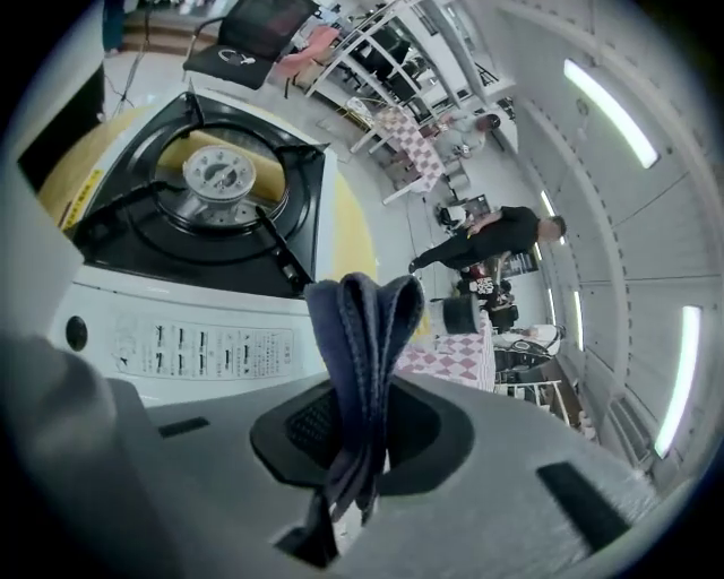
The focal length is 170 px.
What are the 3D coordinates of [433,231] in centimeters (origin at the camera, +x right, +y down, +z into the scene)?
(138.2, -106.3, 311.6)

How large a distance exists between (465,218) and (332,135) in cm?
321.0

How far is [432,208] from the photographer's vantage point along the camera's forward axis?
3474mm

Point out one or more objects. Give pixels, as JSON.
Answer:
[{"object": "dark folded cloth", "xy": [365, 328]}]

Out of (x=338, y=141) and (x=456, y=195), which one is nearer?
(x=338, y=141)

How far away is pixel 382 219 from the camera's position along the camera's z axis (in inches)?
73.23

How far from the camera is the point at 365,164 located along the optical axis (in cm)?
187.6

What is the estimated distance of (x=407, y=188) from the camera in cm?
167.4

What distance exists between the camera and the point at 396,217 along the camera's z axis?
2.113 meters

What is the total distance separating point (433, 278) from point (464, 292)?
0.892 metres

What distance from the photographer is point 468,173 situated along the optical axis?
4614mm

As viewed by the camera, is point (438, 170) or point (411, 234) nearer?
point (438, 170)

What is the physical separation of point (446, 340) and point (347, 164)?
1914 millimetres

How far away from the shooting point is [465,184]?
483.8 cm

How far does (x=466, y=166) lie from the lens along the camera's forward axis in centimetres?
456.9

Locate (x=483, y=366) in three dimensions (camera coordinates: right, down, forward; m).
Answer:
(0.656, 0.446, 0.763)

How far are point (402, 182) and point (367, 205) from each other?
122.1 cm
